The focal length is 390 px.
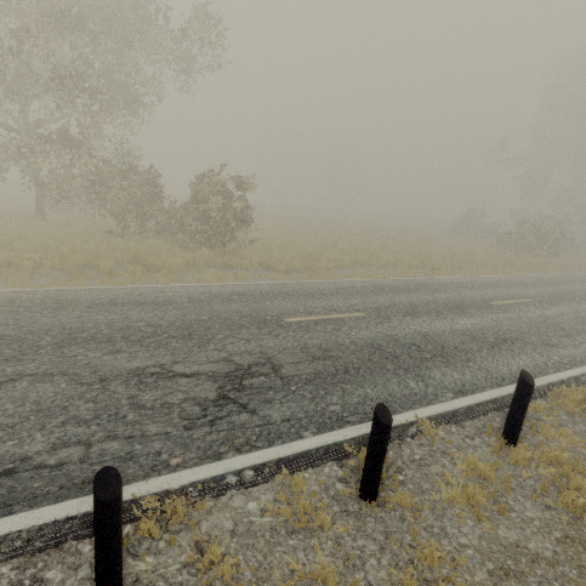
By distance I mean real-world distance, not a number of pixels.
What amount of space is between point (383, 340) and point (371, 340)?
11.1 inches

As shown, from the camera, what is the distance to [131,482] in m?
3.72

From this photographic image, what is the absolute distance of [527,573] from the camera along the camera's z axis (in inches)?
141

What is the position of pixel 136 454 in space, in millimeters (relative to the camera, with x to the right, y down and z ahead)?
(-1676, 1724, 4062)

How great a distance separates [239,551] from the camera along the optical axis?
3365 mm

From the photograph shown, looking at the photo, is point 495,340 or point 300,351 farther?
point 495,340

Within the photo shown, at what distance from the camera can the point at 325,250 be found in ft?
66.2

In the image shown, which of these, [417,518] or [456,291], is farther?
[456,291]

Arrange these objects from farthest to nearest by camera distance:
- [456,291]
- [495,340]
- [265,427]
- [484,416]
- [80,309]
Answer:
[456,291] → [495,340] → [80,309] → [484,416] → [265,427]

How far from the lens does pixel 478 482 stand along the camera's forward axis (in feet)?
15.3

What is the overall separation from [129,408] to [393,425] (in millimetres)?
3474

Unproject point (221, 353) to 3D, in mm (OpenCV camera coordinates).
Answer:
(-1222, 1029, 6519)

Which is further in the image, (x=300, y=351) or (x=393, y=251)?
(x=393, y=251)

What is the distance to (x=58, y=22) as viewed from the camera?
12.0 metres

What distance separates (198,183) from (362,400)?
13011mm

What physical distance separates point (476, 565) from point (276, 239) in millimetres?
18085

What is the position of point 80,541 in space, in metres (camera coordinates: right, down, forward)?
(-1.80, 2.10, 3.19)

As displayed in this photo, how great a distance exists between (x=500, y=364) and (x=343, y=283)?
612 cm

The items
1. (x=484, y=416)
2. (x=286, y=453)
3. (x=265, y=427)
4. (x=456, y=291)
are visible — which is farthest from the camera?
(x=456, y=291)

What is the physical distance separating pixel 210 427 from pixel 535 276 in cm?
1988

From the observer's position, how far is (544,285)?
16.7 metres

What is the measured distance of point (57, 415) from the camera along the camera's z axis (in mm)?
4434
